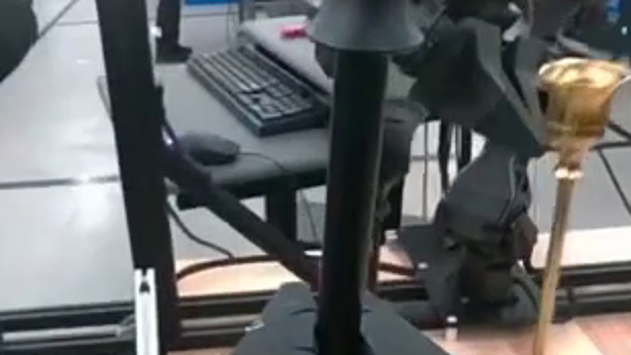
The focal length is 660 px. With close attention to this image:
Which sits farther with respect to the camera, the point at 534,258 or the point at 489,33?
the point at 534,258

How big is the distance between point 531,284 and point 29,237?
2320 mm

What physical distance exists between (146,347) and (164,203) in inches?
5.56

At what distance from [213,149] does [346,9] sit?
0.911 metres

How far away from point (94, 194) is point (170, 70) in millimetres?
1718

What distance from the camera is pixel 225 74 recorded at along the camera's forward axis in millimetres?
1281

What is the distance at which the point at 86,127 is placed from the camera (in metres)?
3.656

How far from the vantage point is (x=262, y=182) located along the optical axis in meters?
0.965

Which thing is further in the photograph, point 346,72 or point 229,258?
point 229,258

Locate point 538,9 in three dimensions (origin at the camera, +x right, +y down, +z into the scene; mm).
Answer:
(140, -107, 437)

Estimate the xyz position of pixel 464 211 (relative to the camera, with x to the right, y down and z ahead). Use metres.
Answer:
(0.153, 0.036, 0.700)

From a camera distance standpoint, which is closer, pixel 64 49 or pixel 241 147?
pixel 241 147

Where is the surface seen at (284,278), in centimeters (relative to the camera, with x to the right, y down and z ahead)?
(-3.9, 12.5, 81.1)

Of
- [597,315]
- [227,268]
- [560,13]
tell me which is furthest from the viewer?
[227,268]

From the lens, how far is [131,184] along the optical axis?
60.6cm

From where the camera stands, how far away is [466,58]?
1.307ft

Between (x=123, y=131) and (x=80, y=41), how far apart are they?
4969mm

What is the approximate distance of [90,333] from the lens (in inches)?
27.71

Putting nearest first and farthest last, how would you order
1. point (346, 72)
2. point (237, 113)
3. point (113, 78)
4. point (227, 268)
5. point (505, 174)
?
point (346, 72) → point (113, 78) → point (505, 174) → point (227, 268) → point (237, 113)

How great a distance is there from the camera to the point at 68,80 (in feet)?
14.460

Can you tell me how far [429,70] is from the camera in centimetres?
40.9

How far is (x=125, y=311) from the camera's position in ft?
2.384
